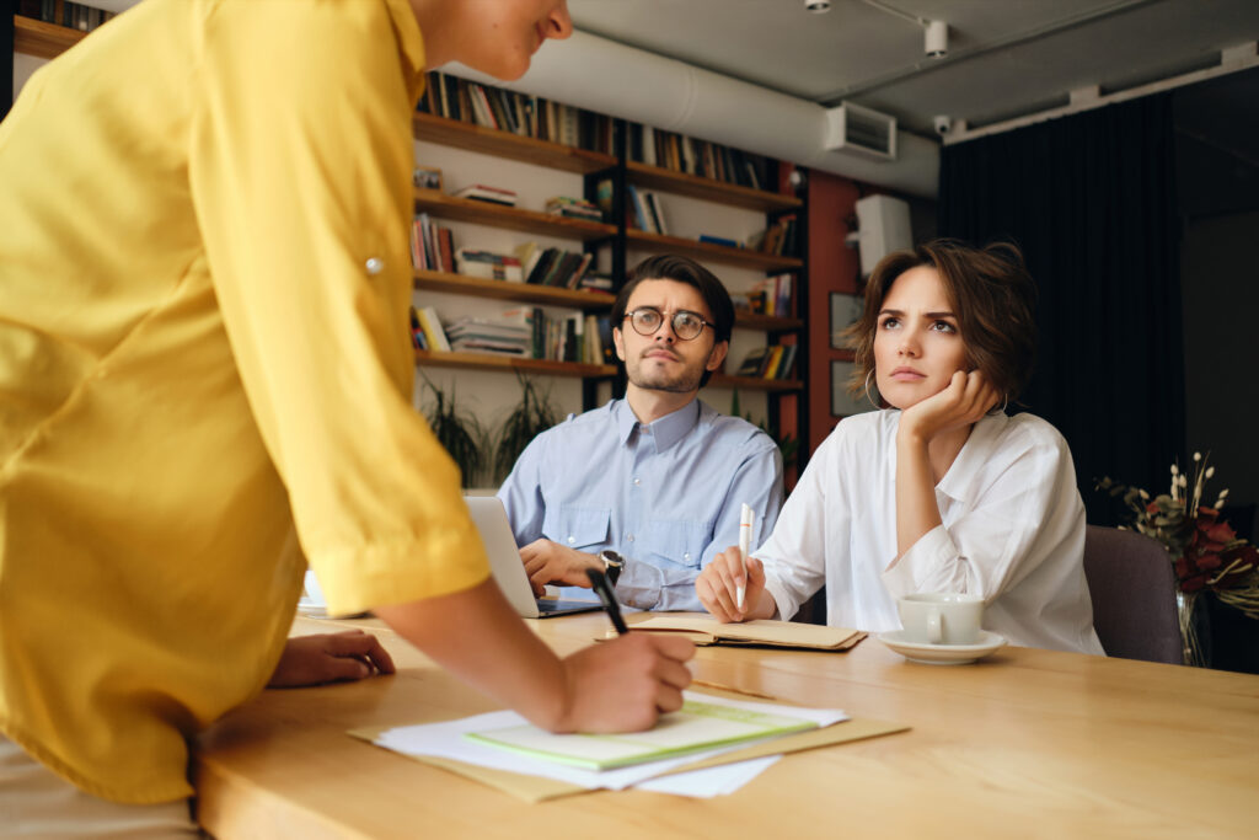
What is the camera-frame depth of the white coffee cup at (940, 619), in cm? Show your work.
Edges: (898, 616), (982, 621)
Physical size across the line of sight ≈ 9.4 cm
Size in the image = √((982 - 898)² + (621 - 616)²) = 84 px
Focal length ≈ 1220 px
Depth = focal length × physical size / size in the image = 1220 × 9.4 / 84 = 136.5 cm
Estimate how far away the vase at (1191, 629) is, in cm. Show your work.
Edges: (1191, 594), (1197, 666)
Physical size across the line of sight ≈ 16.5 cm
Size in the image = √((1197 - 1191)² + (666 - 594)²) = 72 px
Depth = focal length × physical size / size in the image = 1220 × 16.5 / 72 = 279.6 cm
